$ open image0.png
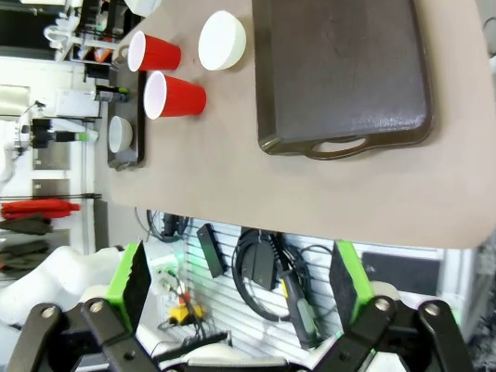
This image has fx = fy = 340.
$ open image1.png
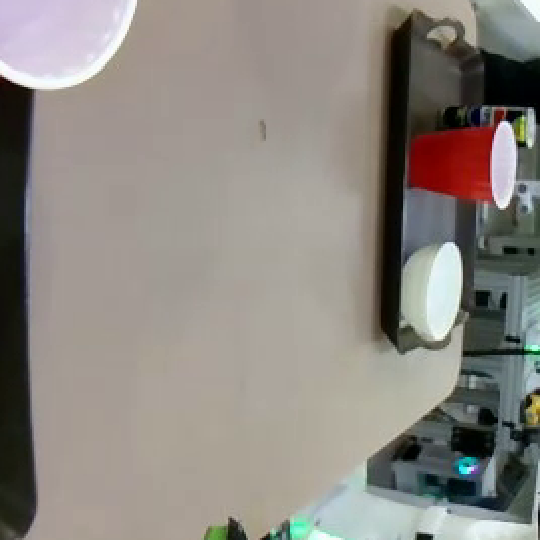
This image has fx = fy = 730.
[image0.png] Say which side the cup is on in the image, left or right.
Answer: left
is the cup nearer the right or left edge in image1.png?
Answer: right
